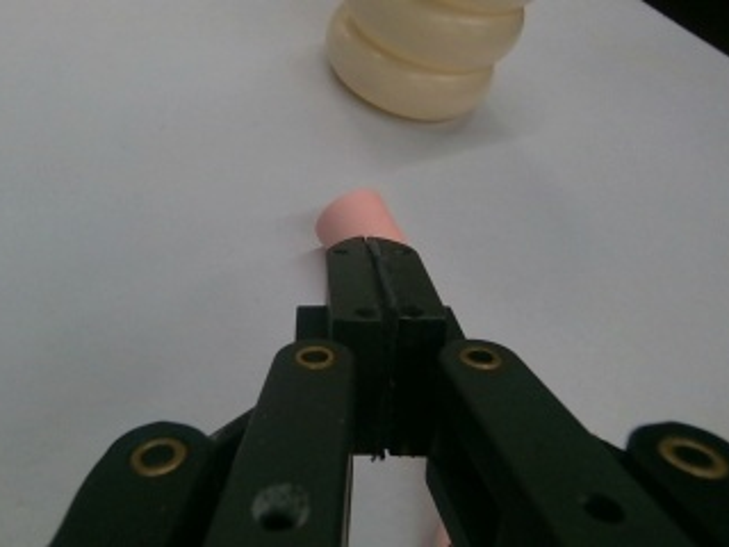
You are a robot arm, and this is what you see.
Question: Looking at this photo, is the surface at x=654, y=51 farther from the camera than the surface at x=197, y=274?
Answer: yes

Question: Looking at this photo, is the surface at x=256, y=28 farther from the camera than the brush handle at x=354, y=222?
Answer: yes

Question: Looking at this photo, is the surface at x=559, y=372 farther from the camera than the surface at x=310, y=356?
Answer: yes

